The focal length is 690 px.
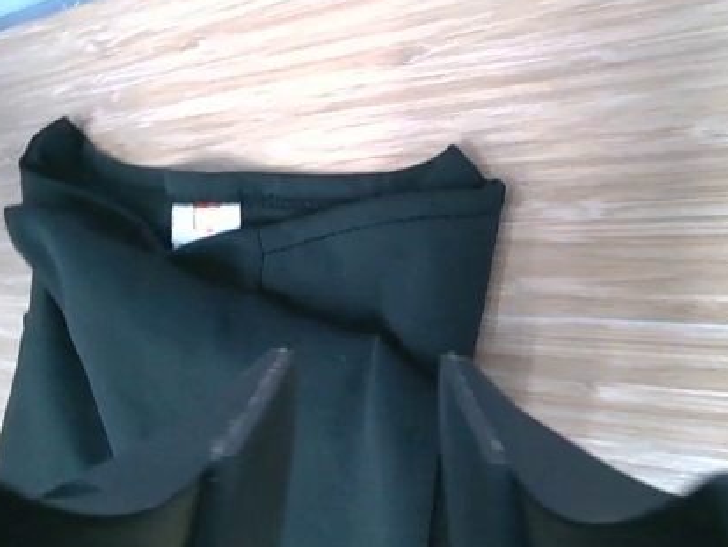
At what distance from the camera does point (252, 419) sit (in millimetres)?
101

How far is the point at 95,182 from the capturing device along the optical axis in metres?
0.301

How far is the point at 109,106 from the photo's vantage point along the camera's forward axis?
0.994 ft

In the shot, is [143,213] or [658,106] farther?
[143,213]

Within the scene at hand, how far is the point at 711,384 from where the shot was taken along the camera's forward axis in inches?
6.82

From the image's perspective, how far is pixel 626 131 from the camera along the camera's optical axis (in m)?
0.183

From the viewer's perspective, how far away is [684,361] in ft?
0.579

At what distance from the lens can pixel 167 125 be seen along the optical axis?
0.282 meters

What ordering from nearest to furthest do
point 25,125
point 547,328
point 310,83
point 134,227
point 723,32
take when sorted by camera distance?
1. point 723,32
2. point 547,328
3. point 310,83
4. point 134,227
5. point 25,125

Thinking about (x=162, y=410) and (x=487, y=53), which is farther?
(x=162, y=410)

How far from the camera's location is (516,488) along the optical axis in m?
0.074

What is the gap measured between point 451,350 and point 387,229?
43 millimetres

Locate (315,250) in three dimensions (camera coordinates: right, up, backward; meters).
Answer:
(-0.016, 0.008, -0.233)

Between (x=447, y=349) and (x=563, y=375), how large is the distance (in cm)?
3.4

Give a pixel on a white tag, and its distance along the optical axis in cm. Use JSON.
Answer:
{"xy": [203, 222], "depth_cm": 26.6}

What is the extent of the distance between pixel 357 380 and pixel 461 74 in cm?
9.9

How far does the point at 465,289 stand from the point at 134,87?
0.578ft

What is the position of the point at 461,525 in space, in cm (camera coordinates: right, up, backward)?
(1.6, -4.0, -10.9)
